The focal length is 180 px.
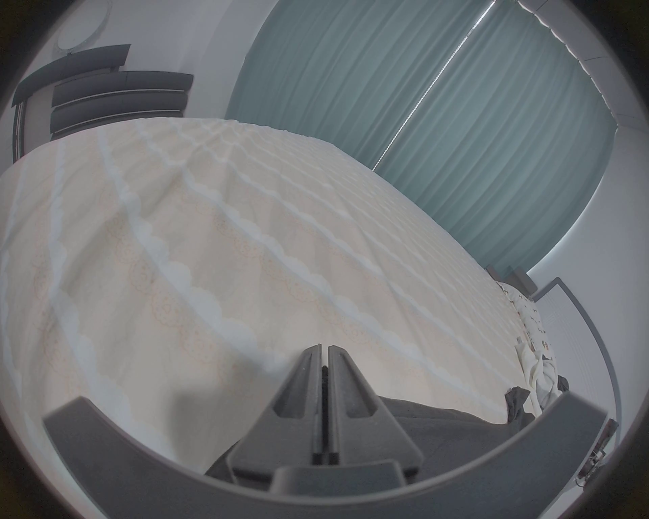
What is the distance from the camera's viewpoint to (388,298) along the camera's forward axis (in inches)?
7.41

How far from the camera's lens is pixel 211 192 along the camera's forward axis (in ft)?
0.525

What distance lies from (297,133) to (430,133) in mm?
1046

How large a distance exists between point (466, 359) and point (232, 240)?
32.5cm

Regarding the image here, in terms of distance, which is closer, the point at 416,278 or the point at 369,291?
the point at 369,291

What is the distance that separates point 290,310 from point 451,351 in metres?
0.217

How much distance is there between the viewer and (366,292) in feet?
0.579

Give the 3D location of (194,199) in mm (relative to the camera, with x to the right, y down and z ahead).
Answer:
(-126, -59, 144)

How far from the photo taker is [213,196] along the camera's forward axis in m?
0.158

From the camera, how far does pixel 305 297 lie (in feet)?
0.450

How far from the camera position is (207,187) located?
0.164 metres

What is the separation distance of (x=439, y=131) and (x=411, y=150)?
9.72 inches

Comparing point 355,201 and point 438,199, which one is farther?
point 438,199

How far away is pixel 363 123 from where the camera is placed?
42.73 inches

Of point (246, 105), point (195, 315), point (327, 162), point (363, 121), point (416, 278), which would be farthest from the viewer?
point (246, 105)

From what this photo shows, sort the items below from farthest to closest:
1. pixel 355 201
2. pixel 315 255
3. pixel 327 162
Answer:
1. pixel 327 162
2. pixel 355 201
3. pixel 315 255

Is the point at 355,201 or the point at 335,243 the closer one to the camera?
the point at 335,243

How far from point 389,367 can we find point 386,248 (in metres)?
0.187

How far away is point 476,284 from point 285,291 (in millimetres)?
660

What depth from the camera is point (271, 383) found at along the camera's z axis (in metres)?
0.085

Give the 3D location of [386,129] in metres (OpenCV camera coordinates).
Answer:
(0.456, -0.935, 1.050)

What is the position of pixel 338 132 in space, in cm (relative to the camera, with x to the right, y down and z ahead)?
(11.3, -98.9, 118.7)

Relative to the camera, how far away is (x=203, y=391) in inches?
2.55
